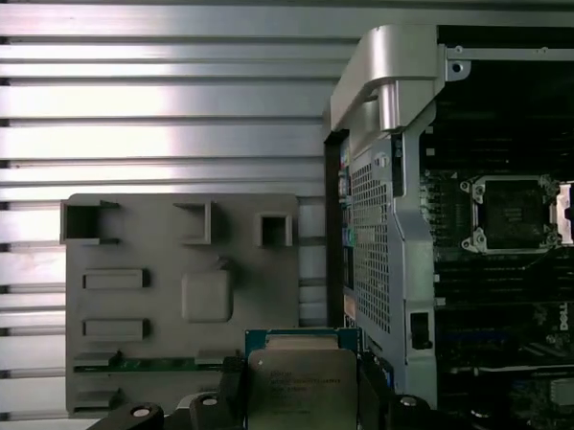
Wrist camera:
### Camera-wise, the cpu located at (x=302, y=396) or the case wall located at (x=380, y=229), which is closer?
the cpu

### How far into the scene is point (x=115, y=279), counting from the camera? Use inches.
around 13.4 inches

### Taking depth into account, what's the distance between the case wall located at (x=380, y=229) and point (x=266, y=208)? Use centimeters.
around 14.5 centimeters

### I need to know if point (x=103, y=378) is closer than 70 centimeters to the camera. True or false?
true

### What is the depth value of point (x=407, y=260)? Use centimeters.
around 20.5 centimeters

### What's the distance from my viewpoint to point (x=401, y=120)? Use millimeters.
around 212 millimeters

